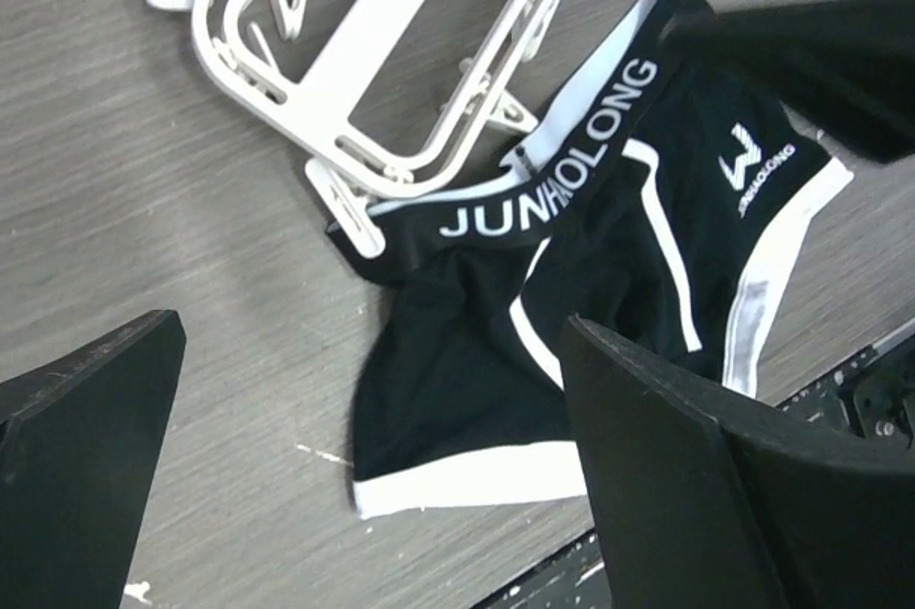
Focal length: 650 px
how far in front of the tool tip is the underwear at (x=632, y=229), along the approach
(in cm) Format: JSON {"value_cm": 16.7}
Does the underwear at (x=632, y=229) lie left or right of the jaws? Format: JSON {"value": "right"}
